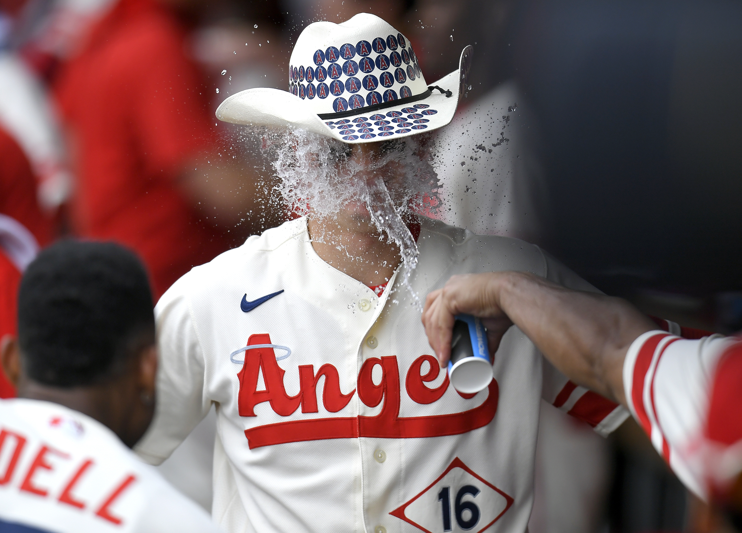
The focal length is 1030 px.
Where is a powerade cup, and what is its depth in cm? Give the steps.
Position in the image: (469, 356)
Edges: (467, 315), (470, 393)
Apparent span = √((470 − 467)² + (393 − 315)²) = 78 px
Actual span ≈ 9.6 cm
Distance = focal length × actual span / apparent span = 1030 × 9.6 / 78 = 126.8 cm
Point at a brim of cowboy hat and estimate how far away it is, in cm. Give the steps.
Position in the image: (310, 122)
Edges: (217, 117), (457, 106)
Apparent span = √((457 − 217)² + (117 − 106)²) = 240 px
Actual span ≈ 33.3 cm
Distance = focal length × actual span / apparent span = 1030 × 33.3 / 240 = 142.9 cm
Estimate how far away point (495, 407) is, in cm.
147.5
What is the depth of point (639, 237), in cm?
161.4
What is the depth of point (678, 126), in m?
1.57
